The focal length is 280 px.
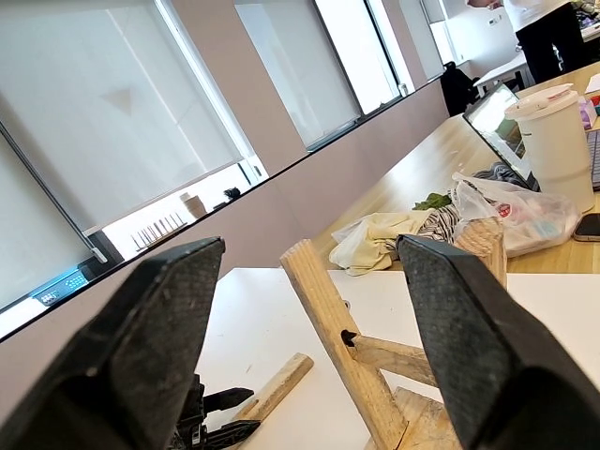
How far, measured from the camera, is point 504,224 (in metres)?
0.485

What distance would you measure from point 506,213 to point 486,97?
0.374m

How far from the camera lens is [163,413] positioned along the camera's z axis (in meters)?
0.066

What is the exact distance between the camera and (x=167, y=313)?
6.7 centimetres

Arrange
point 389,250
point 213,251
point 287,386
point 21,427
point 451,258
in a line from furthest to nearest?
point 389,250 → point 287,386 → point 213,251 → point 451,258 → point 21,427

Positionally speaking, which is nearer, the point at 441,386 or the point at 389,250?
the point at 441,386

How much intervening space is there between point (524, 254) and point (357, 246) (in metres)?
0.299

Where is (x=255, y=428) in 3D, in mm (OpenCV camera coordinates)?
(-73, 282, 412)

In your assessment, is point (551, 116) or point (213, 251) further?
point (551, 116)

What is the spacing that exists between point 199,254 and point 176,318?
0.019 metres

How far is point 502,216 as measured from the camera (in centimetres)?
49.1

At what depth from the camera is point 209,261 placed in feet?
0.292

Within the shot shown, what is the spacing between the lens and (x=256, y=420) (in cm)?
41.7

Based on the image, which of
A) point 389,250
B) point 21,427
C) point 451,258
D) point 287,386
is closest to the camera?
point 21,427

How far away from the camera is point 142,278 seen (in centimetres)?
6.6

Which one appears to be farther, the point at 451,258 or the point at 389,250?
the point at 389,250

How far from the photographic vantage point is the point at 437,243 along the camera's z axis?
0.085m

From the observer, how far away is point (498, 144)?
63.8 centimetres

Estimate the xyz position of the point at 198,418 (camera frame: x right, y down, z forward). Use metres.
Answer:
(-0.139, 0.239, 0.369)

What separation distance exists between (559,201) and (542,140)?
0.108 meters

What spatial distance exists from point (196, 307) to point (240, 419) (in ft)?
1.410

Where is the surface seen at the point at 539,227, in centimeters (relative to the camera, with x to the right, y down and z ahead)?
(37.9, -1.0, 46.3)

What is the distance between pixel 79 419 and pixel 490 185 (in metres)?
0.625
